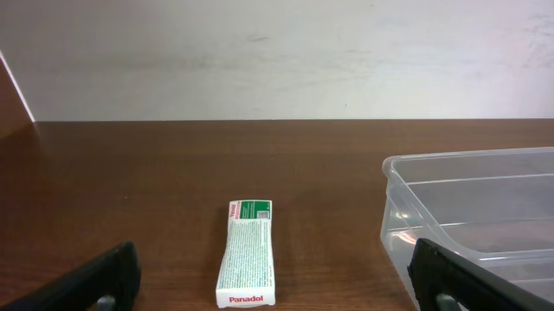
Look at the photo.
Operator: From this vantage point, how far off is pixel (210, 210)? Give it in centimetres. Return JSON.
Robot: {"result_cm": 36.6}
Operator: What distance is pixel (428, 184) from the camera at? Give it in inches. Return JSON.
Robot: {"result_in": 11.9}
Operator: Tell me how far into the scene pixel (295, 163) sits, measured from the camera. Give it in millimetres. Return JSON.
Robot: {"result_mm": 465}
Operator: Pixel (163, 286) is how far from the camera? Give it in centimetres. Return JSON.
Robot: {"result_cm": 27.1}
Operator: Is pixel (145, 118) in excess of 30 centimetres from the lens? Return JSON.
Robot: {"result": true}
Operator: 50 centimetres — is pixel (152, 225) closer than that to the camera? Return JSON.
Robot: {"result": true}
